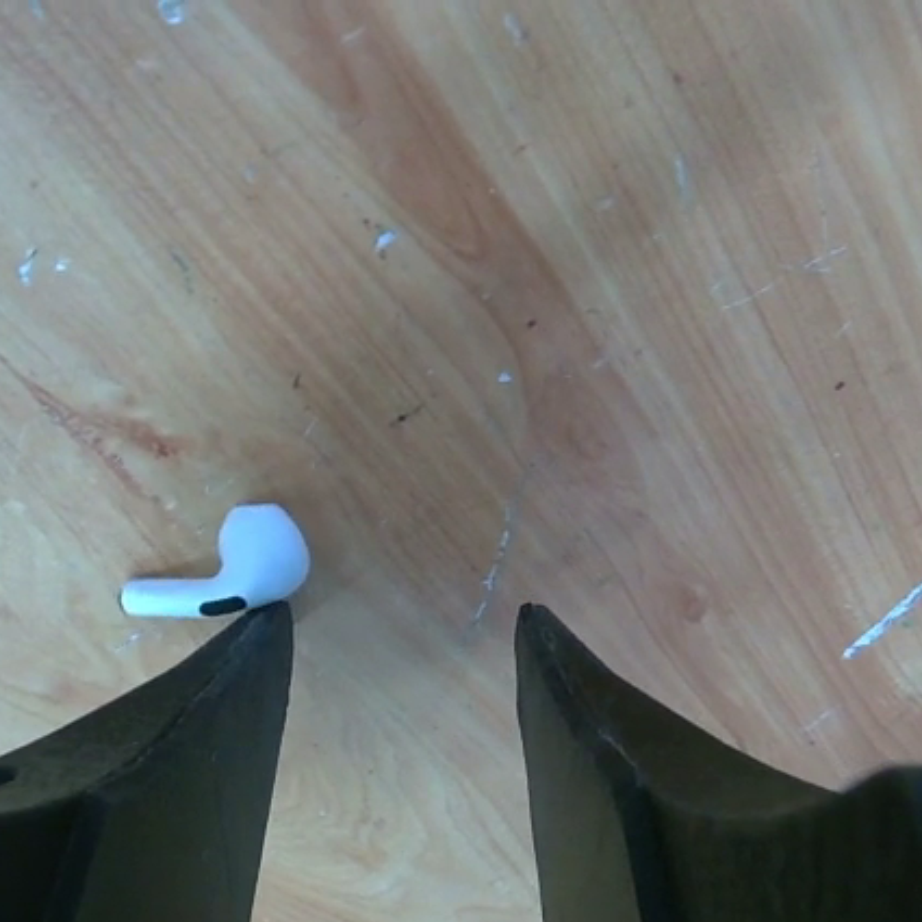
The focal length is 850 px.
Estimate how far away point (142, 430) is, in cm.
13.3
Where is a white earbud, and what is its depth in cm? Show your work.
Location: (263, 556)
Opposite edges: (167, 617), (297, 527)
Size in pixels = √((297 − 167)² + (617 − 527)²) = 158 px
True size ≈ 2.8 cm
Depth = focal length × true size ÷ size in pixels = 850 × 2.8 ÷ 158 = 15.1 cm
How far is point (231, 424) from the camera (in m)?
0.135
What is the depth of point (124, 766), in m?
0.079
